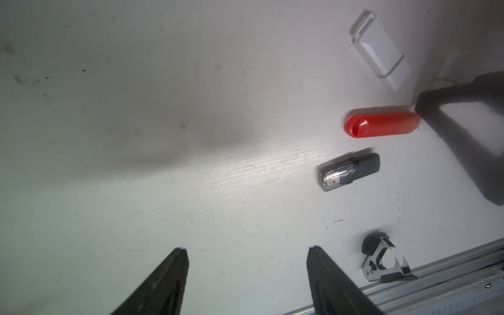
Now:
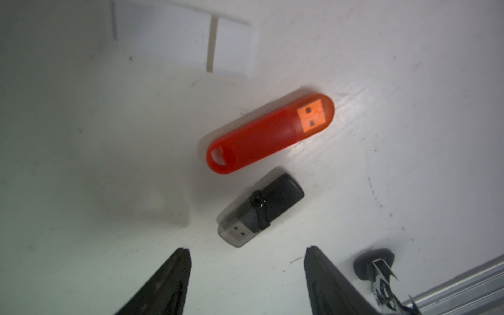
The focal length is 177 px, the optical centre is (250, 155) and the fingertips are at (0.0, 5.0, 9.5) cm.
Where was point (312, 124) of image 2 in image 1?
[405, 128]
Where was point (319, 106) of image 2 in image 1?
[413, 120]
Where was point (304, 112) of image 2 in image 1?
[406, 120]
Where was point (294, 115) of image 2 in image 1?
[403, 119]
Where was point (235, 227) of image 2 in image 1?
[333, 175]
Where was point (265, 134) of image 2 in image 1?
[386, 122]
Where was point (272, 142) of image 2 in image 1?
[386, 128]
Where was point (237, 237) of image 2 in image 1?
[329, 183]
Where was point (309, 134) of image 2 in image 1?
[401, 132]
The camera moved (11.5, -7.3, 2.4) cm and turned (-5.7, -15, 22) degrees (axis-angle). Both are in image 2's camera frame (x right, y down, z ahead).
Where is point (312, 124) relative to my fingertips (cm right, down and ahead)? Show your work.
Same point in image 1: (405, 128)
Lens distortion: small
With the camera's turn undone = (405, 128) rotated by (5.7, 15, -22) degrees = (486, 7)
Shift in x = 486 - 312 = 174 px
Pixels from centre = 486 - 250 = 236 px
Depth = (focal length × move right - pixels from centre × move ahead) / shift = (177 × 11.5 - 236 × 2.4) / 174 = (2035.5 - 566.4) / 174 = 1469.1 / 174 = 8.4 cm
Right of the camera = (x - centre x) × depth / focal length = (312 - 250) × 8.4 / 177 = 2.9 cm
Down from the camera = (y - centre y) × depth / focal length = (124 - 155) × 8.4 / 177 = -1.5 cm
Offset = (right, down, depth) - fingertips = (2.9, -1.5, 8.4) - (0.0, 5.0, 9.5) = (2.9, -6.5, -1.1) cm
Would closing now pinch that exact spot? no
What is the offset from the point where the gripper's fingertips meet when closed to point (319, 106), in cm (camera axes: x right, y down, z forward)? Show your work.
Same point in image 1: (413, 120)
Lens distortion: small
With the camera's turn undone = (413, 120) rotated by (5.7, 15, -22) degrees = (497, -10)
Shift in x = 497 - 319 = 178 px
Pixels from centre = 497 - 250 = 247 px
Depth = (focal length × move right - pixels from centre × move ahead) / shift = (177 × 11.5 - 247 × 2.4) / 178 = (2035.5 - 592.8) / 178 = 1442.7 / 178 = 8.1 cm
Right of the camera ≈ 3.2 cm
Down from the camera ≈ -2.1 cm
Offset = (right, down, depth) - fingertips = (3.2, -2.1, 8.1) - (0.0, 5.0, 9.5) = (3.2, -7.1, -1.4) cm
Would closing now pinch that exact spot? no
